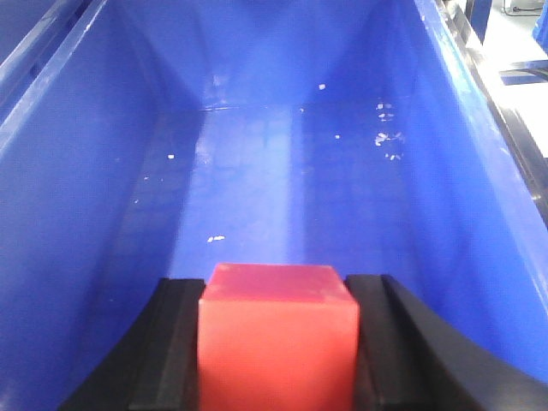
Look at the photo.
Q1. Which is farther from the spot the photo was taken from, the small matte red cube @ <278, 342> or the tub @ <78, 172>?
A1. tub

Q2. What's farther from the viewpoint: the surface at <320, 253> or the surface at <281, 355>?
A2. surface at <320, 253>

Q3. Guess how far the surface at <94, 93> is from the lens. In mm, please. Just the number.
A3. 429

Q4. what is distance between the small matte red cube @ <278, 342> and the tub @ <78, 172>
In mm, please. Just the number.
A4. 353

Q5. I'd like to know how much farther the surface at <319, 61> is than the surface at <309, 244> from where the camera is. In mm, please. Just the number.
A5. 110

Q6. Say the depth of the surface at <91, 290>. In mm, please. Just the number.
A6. 399

